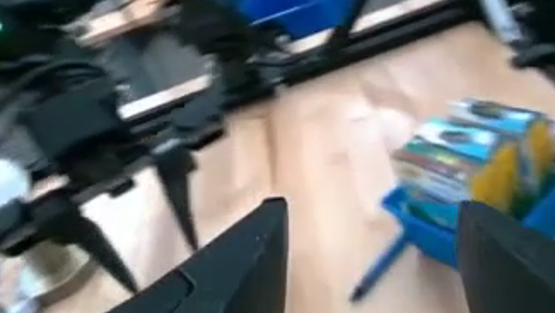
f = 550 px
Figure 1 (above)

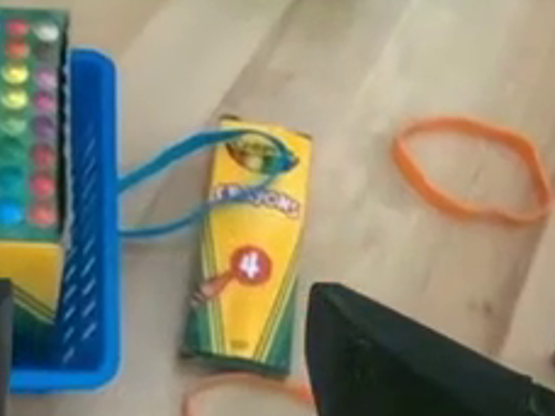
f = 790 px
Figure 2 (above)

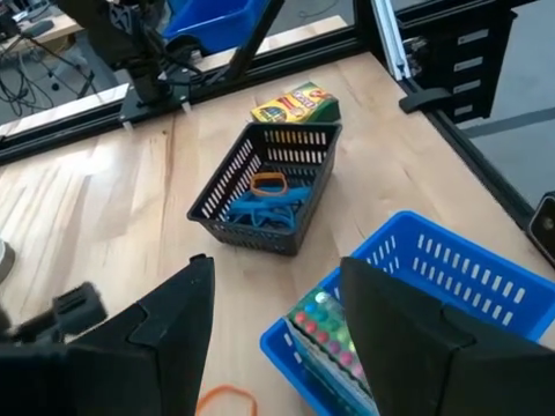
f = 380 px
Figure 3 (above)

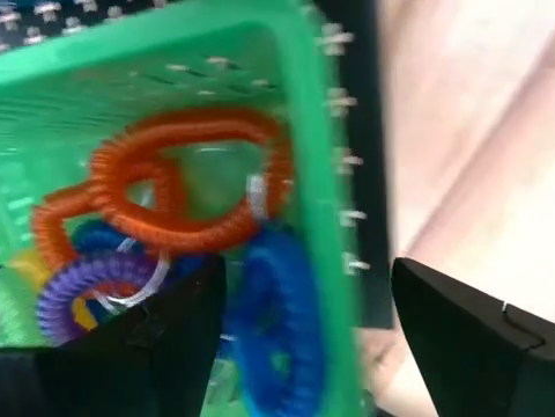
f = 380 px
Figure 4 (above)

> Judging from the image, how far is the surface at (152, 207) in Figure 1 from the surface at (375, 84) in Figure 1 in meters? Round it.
approx. 0.33 m
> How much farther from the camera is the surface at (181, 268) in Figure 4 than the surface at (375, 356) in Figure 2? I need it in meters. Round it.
0.03 m
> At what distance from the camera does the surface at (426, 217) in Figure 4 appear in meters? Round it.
approx. 0.23 m
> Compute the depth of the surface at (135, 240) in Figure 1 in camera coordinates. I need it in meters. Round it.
approx. 0.65 m
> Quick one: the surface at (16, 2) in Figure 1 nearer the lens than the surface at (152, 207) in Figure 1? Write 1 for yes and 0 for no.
1
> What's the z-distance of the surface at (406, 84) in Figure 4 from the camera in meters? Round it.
approx. 0.21 m
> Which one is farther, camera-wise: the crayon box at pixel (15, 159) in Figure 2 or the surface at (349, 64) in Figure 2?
the surface at (349, 64) in Figure 2
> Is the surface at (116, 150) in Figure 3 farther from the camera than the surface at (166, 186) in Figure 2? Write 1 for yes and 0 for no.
1
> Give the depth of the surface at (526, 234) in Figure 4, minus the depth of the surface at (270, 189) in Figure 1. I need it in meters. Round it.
-0.41 m
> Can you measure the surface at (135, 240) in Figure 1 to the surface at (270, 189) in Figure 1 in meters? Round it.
approx. 0.16 m
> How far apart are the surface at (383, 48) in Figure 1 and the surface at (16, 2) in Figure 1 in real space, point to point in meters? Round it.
approx. 0.54 m
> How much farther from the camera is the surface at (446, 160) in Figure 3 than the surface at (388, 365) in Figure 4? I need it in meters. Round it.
0.13 m
